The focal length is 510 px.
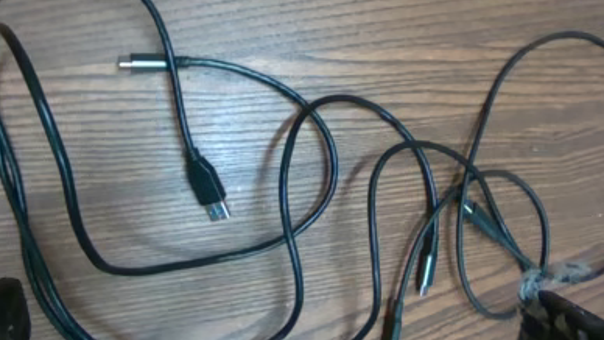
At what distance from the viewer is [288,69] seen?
33.5 centimetres

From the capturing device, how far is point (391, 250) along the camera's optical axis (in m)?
0.353

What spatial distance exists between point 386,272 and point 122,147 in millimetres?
192

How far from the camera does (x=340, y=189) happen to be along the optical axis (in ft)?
1.126

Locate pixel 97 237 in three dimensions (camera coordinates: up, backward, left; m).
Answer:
(-0.040, -0.298, 0.121)

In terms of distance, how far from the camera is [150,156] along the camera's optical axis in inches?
12.11

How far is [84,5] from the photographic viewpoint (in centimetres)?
29.8

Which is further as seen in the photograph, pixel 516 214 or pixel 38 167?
pixel 516 214

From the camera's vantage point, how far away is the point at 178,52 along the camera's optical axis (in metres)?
0.314

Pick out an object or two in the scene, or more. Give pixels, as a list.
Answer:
- cables (203,181)

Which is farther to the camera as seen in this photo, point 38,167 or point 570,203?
point 570,203

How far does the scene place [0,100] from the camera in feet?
0.930

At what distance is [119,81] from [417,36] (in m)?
0.210

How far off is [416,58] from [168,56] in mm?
175

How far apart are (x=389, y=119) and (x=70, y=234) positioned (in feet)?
0.715

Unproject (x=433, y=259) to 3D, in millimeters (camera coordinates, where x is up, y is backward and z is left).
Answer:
(-60, -354, -89)

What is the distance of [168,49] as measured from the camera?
0.304 meters

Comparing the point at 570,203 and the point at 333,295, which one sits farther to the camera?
the point at 570,203
